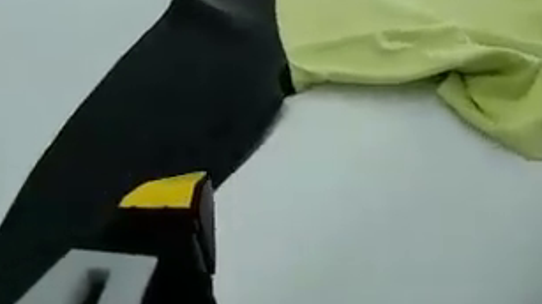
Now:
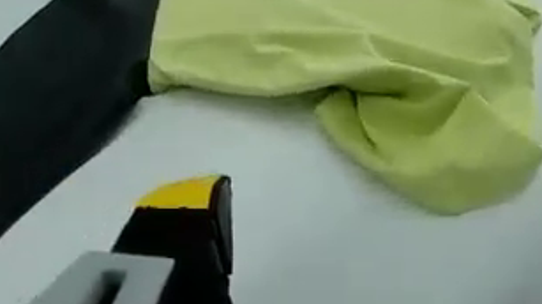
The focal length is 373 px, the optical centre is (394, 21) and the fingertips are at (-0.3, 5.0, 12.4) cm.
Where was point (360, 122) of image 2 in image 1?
[470, 95]
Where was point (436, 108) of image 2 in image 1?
[525, 79]
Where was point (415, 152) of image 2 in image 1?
[513, 113]
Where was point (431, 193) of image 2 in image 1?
[525, 143]
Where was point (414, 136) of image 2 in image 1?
[510, 102]
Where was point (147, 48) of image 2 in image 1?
[283, 54]
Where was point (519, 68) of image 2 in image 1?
out of view
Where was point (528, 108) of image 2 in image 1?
out of view
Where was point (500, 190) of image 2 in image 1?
out of view
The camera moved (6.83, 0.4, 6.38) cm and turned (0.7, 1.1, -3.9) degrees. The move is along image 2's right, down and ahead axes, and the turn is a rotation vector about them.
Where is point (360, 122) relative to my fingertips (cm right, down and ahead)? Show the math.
Same point in image 1: (470, 95)
Lens distortion: small
Corrected for the turn = (470, 95) rotated by (-0.7, -1.1, 3.9) degrees = (457, 104)
Disparity in x = 457 - 360 = 97 px
Pixels from centre = 457 - 394 = 63 px
Depth = (focal length * move right - pixels from centre * move ahead) / disparity = (373 * 6.83 - 63 * 6.38) / 97 = (2547.59 - 401.94) / 97 = 2145.65 / 97 = 22.1 cm
Right of the camera = (x - centre x) * depth / focal length = (360 - 394) * 22.1 / 373 = -2.0 cm
Down from the camera = (y - centre y) * depth / focal length = (122 - 21) * 22.1 / 373 = 6.0 cm
Offset = (right, down, depth) - fingertips = (-2.0, 6.0, 22.1) - (-0.3, 5.0, 12.4) = (-1.7, 1.0, 9.7) cm
Between the fingers? no
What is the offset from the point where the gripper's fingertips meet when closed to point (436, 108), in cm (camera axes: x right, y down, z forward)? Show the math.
Same point in image 1: (525, 79)
Lens distortion: too large to triangulate
Depth by eye ≈ 21.6 cm
Right of the camera = (x - centre x) * depth / focal length = (436 - 394) * 21.6 / 373 = 2.4 cm
Down from the camera = (y - centre y) * depth / focal length = (108 - 21) * 21.6 / 373 = 5.0 cm
Offset = (right, down, depth) - fingertips = (2.4, 5.0, 21.6) - (-0.3, 5.0, 12.4) = (2.7, 0.0, 9.2) cm
Between the fingers? no
